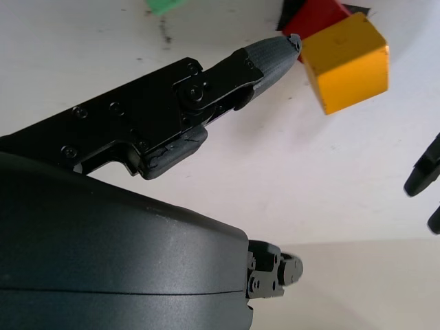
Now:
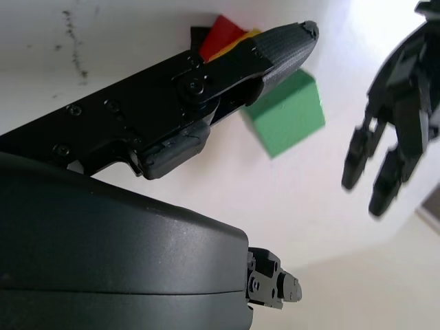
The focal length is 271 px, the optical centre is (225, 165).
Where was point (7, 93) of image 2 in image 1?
[99, 53]
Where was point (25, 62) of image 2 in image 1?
[118, 25]
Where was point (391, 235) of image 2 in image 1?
out of view
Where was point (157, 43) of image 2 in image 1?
[244, 14]
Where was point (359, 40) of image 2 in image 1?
out of view
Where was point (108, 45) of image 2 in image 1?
[195, 12]
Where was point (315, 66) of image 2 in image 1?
[416, 50]
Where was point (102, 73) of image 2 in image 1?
[185, 40]
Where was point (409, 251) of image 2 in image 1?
out of view
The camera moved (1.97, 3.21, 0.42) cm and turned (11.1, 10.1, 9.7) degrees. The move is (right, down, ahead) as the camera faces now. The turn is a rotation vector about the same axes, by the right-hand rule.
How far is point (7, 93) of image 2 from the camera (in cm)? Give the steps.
Match in image 1: (99, 53)
Lens distortion: small
With the camera's turn undone = (99, 53) rotated by (-11.1, -10.1, -9.7) degrees = (30, 129)
Shift in y = 129 - 93 = 36 px
Pixels from centre = 129 - 165 = -36 px
Depth = (focal length * move down - pixels from centre * move ahead) / shift = (271 * 3.21 - (-36) * 0.42) / 36 = (869.91 - (-15.12)) / 36 = 885.03 / 36 = 24.6 cm
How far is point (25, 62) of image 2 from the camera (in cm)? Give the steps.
Match in image 1: (118, 25)
Lens distortion: small
With the camera's turn undone = (118, 25) rotated by (-11.1, -10.1, -9.7) degrees = (50, 100)
Shift in y = 100 - 62 = 38 px
Pixels from centre = 100 - 165 = -65 px
Depth = (focal length * move down - pixels from centre * move ahead) / shift = (271 * 3.21 - (-65) * 0.42) / 38 = (869.91 - (-27.3)) / 38 = 897.21 / 38 = 23.6 cm
